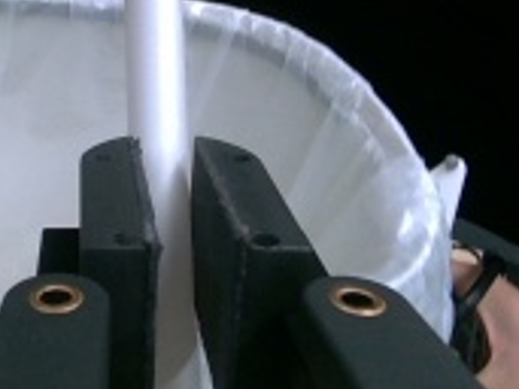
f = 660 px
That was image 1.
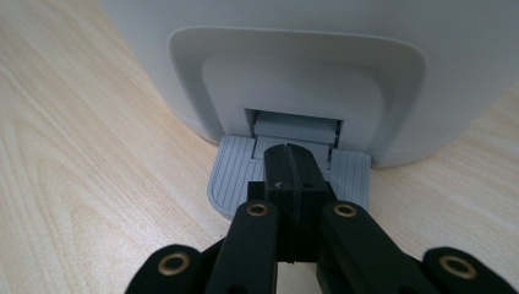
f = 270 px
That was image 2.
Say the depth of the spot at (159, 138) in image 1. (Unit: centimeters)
11.3

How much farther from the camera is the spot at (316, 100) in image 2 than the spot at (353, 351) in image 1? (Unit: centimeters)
2.6

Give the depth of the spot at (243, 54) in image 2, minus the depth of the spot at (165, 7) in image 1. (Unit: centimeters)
-4.5

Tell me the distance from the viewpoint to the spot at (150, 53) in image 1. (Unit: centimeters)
11.8

